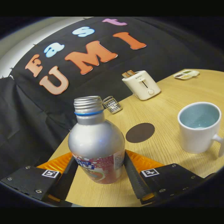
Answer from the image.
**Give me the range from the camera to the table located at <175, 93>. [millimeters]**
approx. 367 mm

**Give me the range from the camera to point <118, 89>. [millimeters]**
approx. 814 mm

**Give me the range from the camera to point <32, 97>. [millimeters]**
approx. 924 mm

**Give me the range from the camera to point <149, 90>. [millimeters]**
approx. 457 mm

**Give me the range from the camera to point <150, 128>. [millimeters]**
approx. 287 mm

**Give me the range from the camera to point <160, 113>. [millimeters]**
approx. 317 mm

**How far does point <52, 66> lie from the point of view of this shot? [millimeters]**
approx. 740 mm

